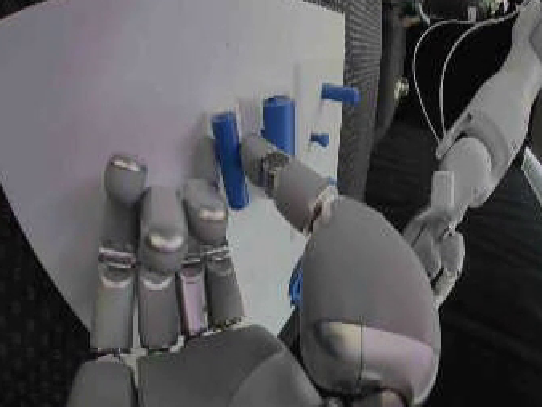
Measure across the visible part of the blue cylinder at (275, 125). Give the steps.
True size ≈ 2.3 cm
Opposite edges: (263, 125), (294, 125)
Size in pixels = 294 − 263 = 31 px
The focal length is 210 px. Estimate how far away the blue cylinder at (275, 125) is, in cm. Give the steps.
Distance from the camera = focal length × true size / size in pixels = 210 × 2.3 / 31 = 15.6 cm
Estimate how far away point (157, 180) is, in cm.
12.0
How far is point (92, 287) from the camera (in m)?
0.101
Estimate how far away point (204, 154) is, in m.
0.143
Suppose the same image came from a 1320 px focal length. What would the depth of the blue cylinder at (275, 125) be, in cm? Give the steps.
Distance from the camera = focal length × true size / size in pixels = 1320 × 2.3 / 31 = 97.9 cm
